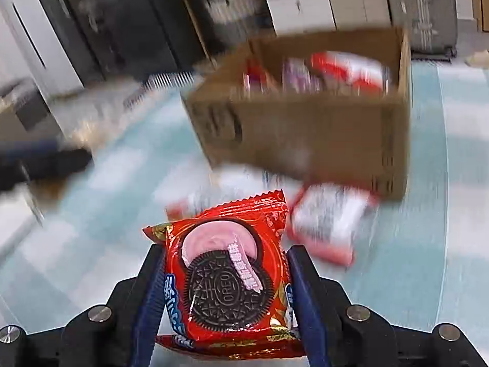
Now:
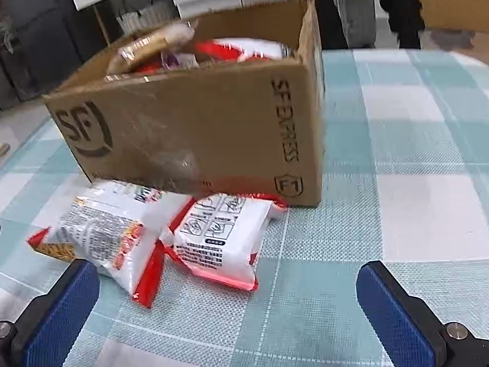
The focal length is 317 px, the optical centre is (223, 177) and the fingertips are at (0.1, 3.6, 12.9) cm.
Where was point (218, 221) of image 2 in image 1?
[328, 208]
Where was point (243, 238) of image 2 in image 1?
[347, 222]
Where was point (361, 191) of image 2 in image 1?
[435, 194]
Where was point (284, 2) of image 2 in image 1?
[382, 29]
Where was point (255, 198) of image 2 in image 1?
[355, 190]
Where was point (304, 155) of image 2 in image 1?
[397, 164]
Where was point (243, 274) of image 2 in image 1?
[344, 252]
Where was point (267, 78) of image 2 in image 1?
[378, 108]
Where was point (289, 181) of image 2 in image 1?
[382, 182]
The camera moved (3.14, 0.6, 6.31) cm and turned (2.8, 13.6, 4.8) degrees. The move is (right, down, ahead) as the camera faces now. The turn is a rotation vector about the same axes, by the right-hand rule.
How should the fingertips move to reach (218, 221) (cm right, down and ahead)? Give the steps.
Match in image 1: (328, 208)
Lens distortion: too large to triangulate
Estimated depth: about 20.4 cm
Right of the camera = (x - centre x) * depth / focal length = (218 - 223) * 20.4 / 317 = -0.3 cm
Down from the camera = (y - centre y) * depth / focal length = (221 - 177) * 20.4 / 317 = 2.8 cm
Offset = (right, down, depth) - fingertips = (-0.3, 2.8, 20.4) - (0.1, 3.6, 12.9) = (-0.4, -0.8, 7.5) cm
Would closing now pinch that exact spot? no
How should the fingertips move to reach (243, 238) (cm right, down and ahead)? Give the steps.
Match in image 1: (347, 222)
Lens distortion: too large to triangulate
Estimated depth: about 18.8 cm
Right of the camera = (x - centre x) * depth / focal length = (243 - 223) * 18.8 / 317 = 1.2 cm
Down from the camera = (y - centre y) * depth / focal length = (238 - 177) * 18.8 / 317 = 3.6 cm
Offset = (right, down, depth) - fingertips = (1.2, 3.6, 18.8) - (0.1, 3.6, 12.9) = (1.1, 0.0, 5.9) cm
Would closing now pinch that exact spot? no
